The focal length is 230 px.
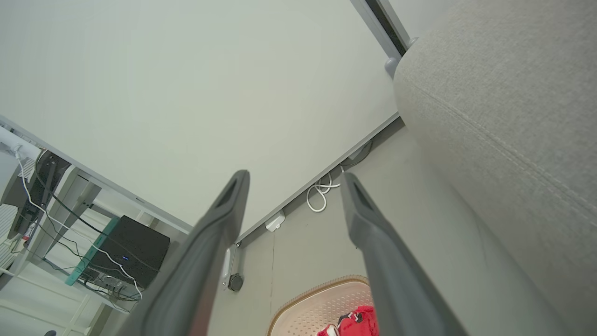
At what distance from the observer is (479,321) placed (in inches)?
14.76

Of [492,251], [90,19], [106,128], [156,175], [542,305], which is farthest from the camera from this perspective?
[156,175]

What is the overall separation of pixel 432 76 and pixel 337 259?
1.783 feet

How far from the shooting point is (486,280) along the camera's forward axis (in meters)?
0.401

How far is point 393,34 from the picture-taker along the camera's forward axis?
0.627 meters

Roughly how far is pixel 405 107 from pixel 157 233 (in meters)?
2.327

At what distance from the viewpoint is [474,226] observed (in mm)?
467

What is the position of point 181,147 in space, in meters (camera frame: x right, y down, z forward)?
(-0.384, -0.065, 0.754)

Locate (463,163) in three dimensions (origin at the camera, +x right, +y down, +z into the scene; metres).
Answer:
(0.191, -0.004, 0.255)

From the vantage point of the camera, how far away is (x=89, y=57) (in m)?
0.583

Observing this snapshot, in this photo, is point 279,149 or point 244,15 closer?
point 244,15

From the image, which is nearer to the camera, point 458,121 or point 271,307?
point 458,121

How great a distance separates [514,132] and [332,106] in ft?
1.850

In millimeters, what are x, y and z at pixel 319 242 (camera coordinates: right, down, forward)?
(78, 252, 760)

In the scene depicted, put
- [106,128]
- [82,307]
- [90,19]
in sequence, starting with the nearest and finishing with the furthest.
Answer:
[90,19] < [106,128] < [82,307]

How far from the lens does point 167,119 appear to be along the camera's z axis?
0.698 meters

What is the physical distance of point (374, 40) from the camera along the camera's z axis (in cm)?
62.4

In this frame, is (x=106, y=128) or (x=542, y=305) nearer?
(x=542, y=305)

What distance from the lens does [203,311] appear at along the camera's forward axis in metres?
0.061

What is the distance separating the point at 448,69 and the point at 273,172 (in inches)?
25.25

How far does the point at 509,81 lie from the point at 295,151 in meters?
0.632

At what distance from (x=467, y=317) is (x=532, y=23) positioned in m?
0.457

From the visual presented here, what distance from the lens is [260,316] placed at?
0.753 metres
